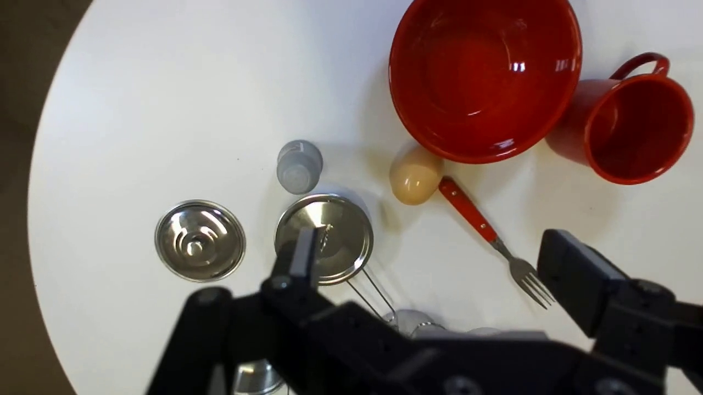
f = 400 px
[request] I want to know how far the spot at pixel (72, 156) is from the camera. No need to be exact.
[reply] approx. 0.40 metres
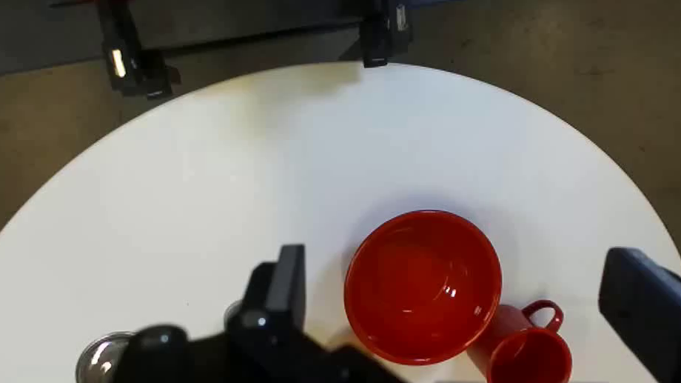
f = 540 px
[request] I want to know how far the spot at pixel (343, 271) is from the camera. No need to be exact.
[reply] approx. 0.58 metres
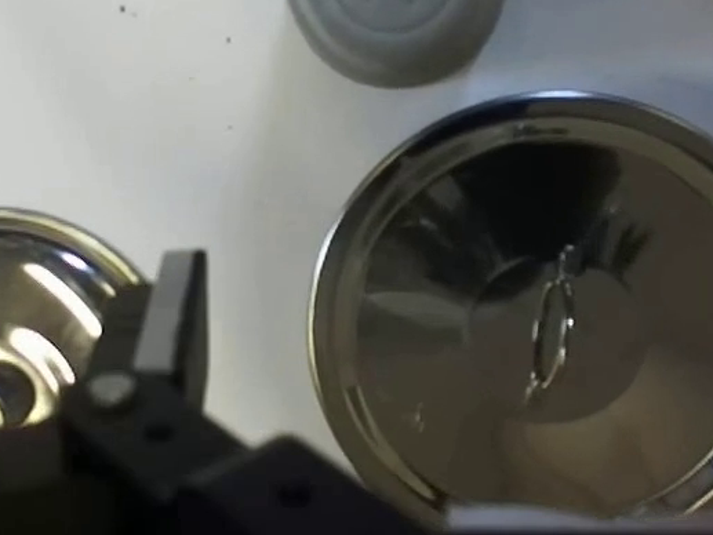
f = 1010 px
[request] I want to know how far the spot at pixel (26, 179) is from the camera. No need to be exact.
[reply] approx. 0.24 metres
